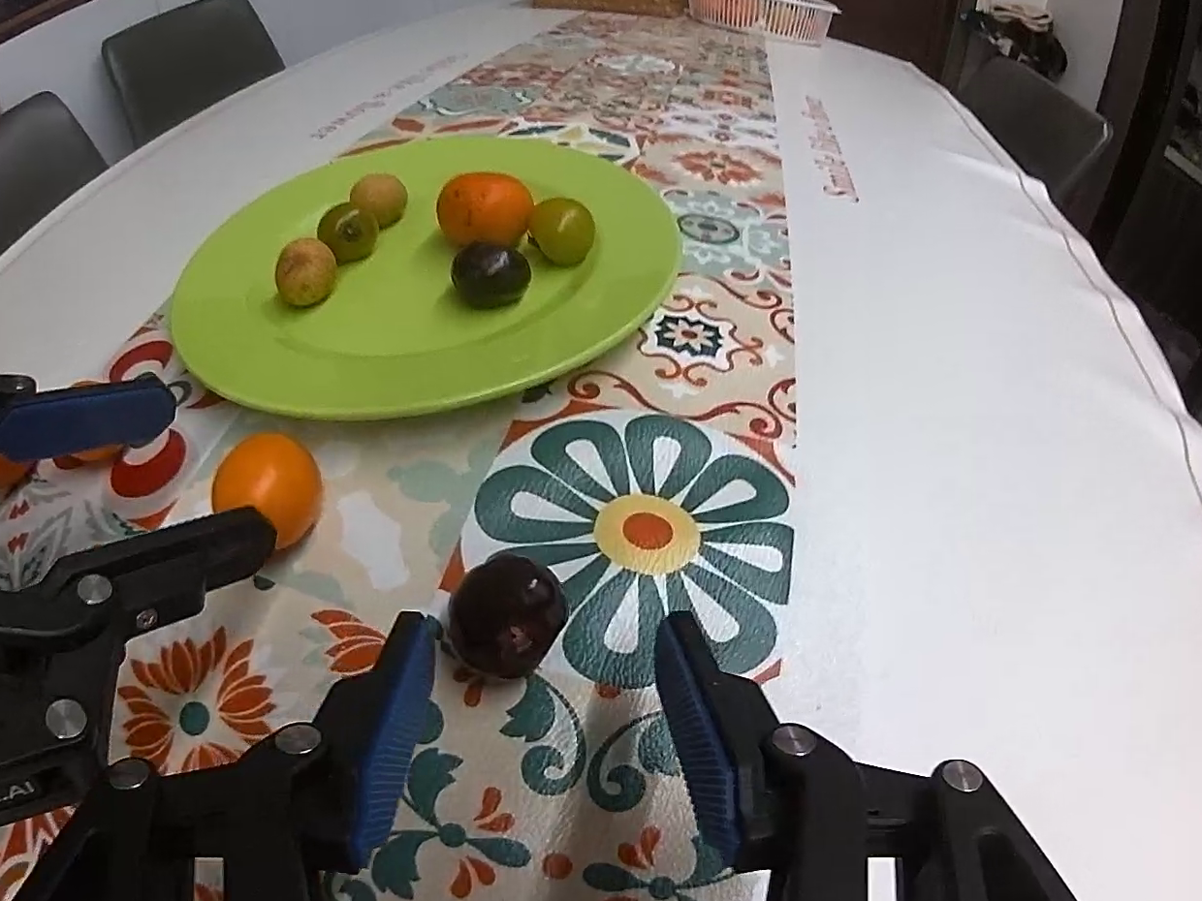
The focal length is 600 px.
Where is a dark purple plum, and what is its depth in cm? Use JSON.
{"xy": [508, 618], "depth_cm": 12.7}
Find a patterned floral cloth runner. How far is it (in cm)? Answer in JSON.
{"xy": [634, 536], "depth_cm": 16.4}
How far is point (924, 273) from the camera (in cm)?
26.1
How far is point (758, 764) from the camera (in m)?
0.073
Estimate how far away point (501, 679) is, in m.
0.140
